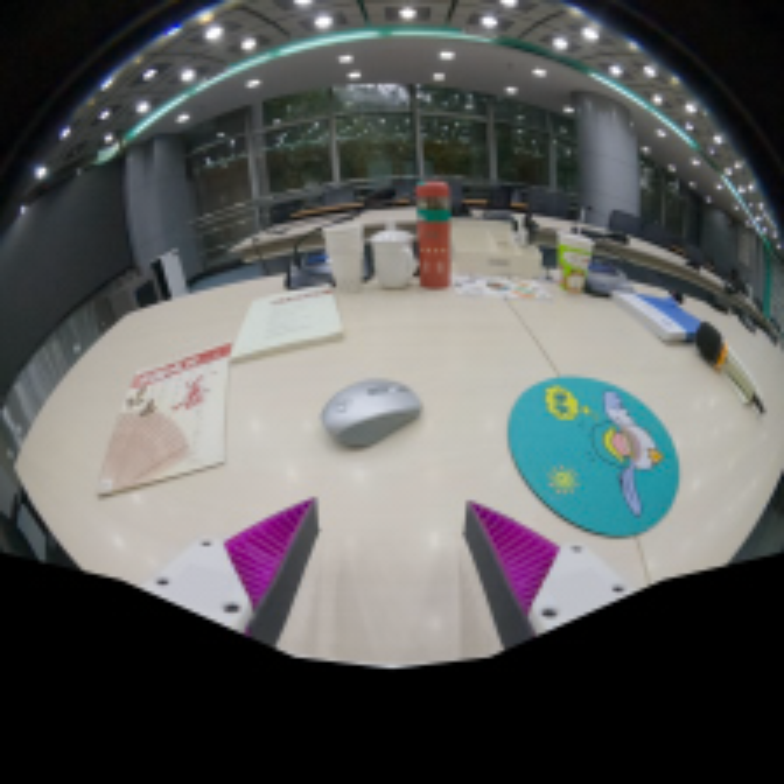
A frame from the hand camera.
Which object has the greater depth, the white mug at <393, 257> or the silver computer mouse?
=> white mug
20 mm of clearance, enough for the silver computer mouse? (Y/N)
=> N
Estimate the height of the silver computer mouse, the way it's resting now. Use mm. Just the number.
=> 35
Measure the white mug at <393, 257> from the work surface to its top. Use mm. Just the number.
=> 114
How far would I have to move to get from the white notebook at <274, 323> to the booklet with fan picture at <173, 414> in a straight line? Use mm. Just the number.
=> 242
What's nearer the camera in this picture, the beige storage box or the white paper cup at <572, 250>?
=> white paper cup
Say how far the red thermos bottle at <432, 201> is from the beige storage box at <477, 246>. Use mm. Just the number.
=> 218
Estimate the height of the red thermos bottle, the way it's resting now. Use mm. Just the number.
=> 196
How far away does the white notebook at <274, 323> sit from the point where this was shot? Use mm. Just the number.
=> 500
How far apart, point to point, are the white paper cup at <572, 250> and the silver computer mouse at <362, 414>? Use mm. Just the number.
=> 569
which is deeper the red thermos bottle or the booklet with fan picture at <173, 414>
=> red thermos bottle
